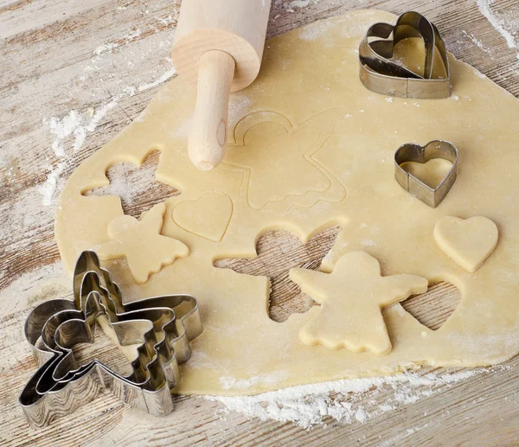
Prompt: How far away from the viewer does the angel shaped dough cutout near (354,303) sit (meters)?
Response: About 0.628 meters.

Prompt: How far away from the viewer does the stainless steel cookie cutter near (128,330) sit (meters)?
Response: About 0.636 meters.

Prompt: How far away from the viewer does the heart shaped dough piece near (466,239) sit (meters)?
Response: About 0.647 meters.

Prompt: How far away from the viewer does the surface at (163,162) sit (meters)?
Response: About 0.722 meters.

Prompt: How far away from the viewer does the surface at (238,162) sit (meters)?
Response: About 0.712 meters.

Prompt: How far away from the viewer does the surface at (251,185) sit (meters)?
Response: About 0.698 meters.

